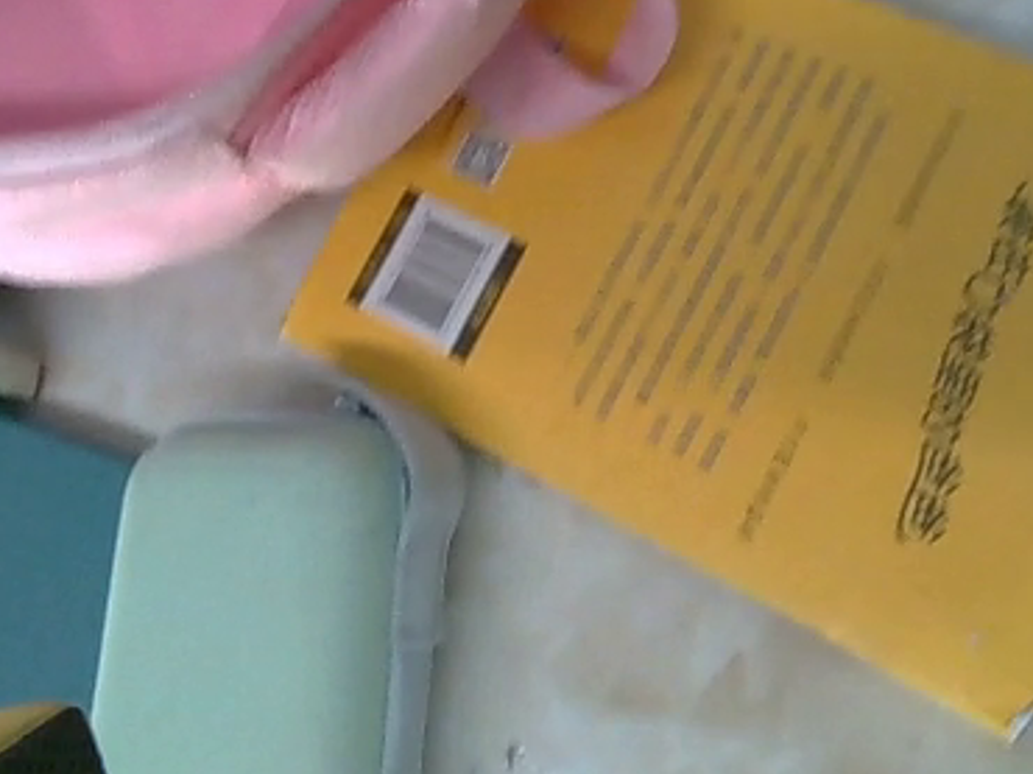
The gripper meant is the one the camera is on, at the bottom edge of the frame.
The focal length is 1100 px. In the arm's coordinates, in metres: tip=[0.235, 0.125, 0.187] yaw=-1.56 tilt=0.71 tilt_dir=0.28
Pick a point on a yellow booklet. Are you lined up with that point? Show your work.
Yellow booklet: at (833, 322)
Spot straight below the gripper: (804, 654)
Gap right in the picture ≈ 0.011 m
Gap up in the picture ≈ 0.077 m
Picture right, in the arm's axes = (cos(yaw), sin(yaw)) = (cos(-1.56), sin(-1.56)) = (0.011, -1.000)
Picture up, in the arm's axes = (-sin(yaw), cos(yaw)) = (1.000, 0.011)
Move = gap right × picture right + gap up × picture up = 0.011 × (0.011, -1.000) + 0.077 × (1.000, 0.011) = (0.077, -0.010) m
Target = tip + move = (0.235, 0.125) + (0.077, -0.010) = (0.312, 0.115) m
Length of the move = √(0.077² + (-0.010)²) = 0.078 m
Lined up (within 0.02 m)? 0.078 ≥ 0.02, so no
